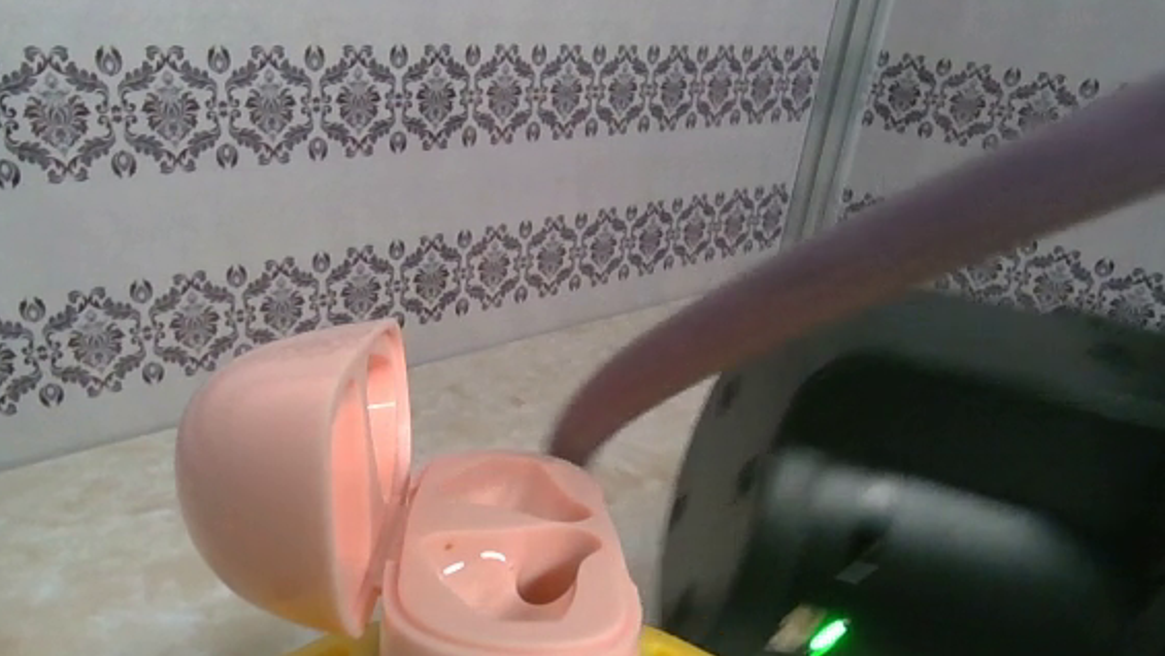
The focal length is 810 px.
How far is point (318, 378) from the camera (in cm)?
6.4
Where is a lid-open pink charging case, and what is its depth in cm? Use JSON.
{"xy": [489, 558], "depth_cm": 7.4}
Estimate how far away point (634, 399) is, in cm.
8.8
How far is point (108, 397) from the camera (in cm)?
50.7
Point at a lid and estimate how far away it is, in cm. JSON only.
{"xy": [291, 448], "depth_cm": 6.0}
